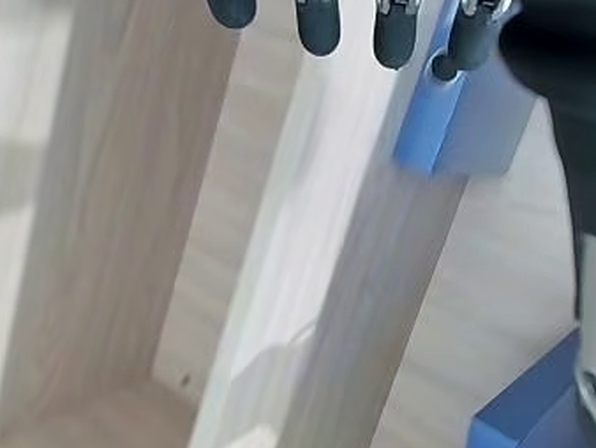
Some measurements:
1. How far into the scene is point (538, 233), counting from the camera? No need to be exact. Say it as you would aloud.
fifty-three centimetres
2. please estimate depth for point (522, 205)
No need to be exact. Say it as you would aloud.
fifty-four centimetres
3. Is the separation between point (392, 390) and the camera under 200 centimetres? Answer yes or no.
yes
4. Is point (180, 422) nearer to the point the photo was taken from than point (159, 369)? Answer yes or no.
yes
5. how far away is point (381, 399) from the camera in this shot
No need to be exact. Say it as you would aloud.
sixty-two centimetres
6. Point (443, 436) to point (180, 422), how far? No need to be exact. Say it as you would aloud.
thirty-one centimetres
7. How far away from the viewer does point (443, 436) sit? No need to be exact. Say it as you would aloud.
sixty-two centimetres
